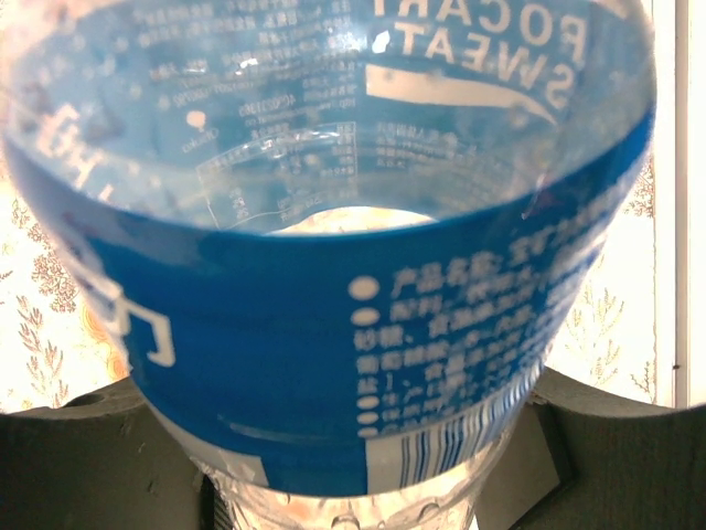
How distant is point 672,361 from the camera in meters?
0.271

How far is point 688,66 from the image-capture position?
0.242 meters

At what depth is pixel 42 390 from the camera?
34.5 cm

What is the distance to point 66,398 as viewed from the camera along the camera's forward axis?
0.344 metres

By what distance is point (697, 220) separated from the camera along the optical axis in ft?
0.836

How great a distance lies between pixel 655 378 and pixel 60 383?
0.433 meters

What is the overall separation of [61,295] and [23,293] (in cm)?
3.3

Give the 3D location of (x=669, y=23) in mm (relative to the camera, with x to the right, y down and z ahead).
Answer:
(179, -135, 239)

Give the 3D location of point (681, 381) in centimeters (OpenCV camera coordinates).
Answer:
(21.2, 7.4, 27.2)

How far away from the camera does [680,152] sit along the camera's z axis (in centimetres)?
25.0

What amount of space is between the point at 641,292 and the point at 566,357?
0.198 ft

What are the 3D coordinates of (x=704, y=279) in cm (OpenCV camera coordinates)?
(21.6, 0.9, 26.0)

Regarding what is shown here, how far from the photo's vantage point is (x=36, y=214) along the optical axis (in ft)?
1.022

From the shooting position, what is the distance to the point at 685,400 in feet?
0.899

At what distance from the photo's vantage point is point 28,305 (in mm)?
333

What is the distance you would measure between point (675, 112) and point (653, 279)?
0.099 meters

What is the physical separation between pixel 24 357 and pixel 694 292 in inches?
18.95
